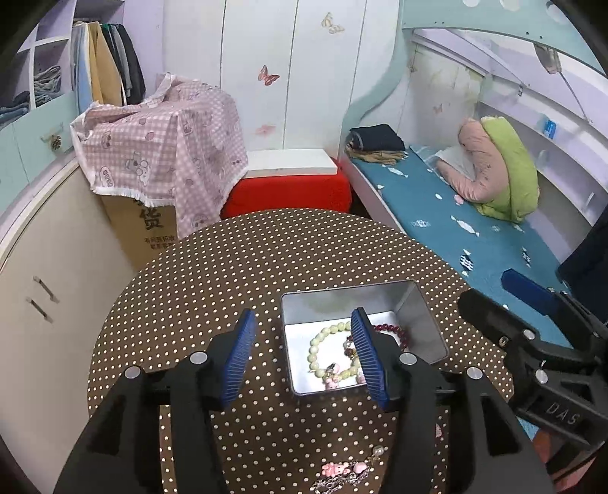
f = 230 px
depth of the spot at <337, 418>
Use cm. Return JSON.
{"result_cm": 18.8}
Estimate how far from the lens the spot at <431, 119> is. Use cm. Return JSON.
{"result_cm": 134.1}
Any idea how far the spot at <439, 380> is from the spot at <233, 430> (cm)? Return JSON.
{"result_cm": 20.1}
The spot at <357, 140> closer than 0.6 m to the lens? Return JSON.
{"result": false}
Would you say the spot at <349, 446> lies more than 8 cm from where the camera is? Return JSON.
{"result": true}
